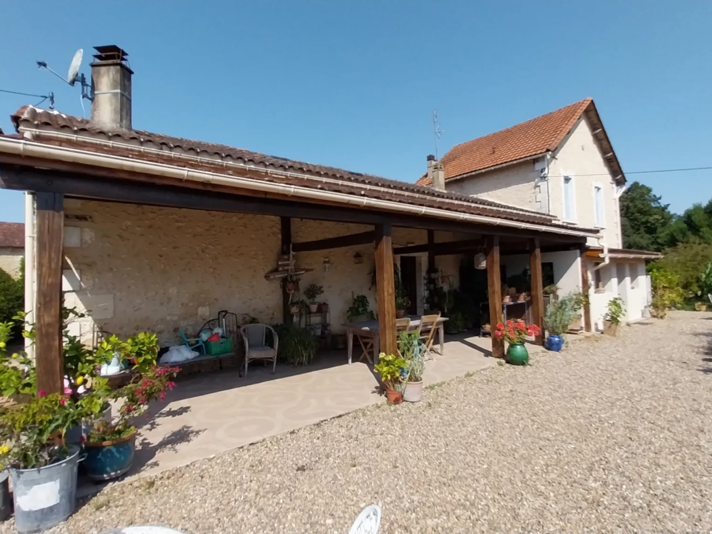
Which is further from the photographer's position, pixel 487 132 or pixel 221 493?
pixel 487 132

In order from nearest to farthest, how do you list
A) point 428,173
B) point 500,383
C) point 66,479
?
point 66,479
point 500,383
point 428,173

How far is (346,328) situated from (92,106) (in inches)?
236

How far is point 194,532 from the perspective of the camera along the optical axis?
7.96ft

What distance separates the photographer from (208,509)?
2691 millimetres

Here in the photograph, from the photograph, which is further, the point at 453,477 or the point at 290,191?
the point at 290,191

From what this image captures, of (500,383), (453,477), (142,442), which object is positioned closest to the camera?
(453,477)

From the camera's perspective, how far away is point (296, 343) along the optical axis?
6.74m

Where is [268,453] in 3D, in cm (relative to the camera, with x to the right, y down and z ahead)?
(-85, 182, 355)

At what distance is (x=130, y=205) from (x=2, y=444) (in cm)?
420

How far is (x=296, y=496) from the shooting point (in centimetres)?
285

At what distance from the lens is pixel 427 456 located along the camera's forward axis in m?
3.44

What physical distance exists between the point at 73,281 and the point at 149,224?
4.46ft

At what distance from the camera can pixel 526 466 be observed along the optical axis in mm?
3233

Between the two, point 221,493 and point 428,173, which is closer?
point 221,493

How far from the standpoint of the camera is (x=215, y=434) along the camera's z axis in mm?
3900

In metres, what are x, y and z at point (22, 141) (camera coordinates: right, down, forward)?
(-2.31, -0.87, 2.53)

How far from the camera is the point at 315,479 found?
308 centimetres

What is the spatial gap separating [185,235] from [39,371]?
3873 millimetres

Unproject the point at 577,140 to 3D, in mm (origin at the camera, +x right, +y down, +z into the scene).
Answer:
(7633, -4366, 12510)

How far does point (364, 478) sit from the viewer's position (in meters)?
3.08

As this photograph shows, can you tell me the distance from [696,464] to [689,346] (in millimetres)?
7307

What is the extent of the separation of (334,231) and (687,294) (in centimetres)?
1960
